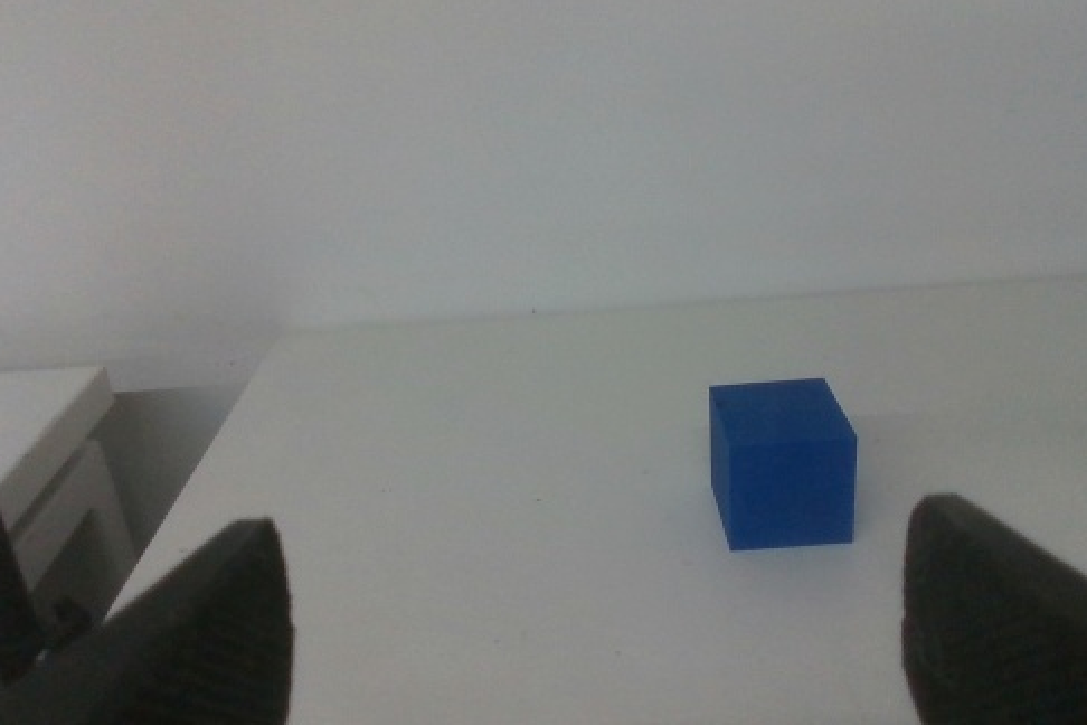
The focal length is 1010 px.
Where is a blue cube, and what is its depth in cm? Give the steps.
Location: (783, 435)
Opposite edges: (778, 381), (789, 544)
Span in pixels = sqrt((789 - 778)^2 + (544 - 381)^2) = 163 px
True span: about 7.1 cm
Depth = focal length * true span / span in pixels = 1010 * 7.1 / 163 = 44.0 cm
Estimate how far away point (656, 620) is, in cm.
39.0
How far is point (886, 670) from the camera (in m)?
0.357
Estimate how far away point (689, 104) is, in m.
0.609
